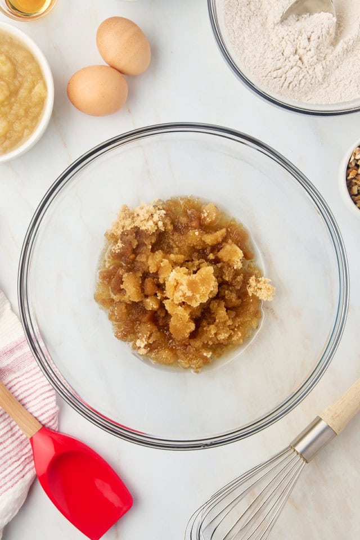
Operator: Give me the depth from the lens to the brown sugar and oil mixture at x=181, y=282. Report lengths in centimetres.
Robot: 52.6 centimetres
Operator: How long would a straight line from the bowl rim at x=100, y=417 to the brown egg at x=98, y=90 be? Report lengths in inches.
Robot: 11.0 inches
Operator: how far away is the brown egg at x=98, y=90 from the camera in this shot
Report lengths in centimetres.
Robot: 55.7 centimetres
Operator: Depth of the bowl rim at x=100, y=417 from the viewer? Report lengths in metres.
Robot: 0.568 metres
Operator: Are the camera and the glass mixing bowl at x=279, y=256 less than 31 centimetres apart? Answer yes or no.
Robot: no
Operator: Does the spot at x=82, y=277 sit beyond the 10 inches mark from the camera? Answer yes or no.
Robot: yes
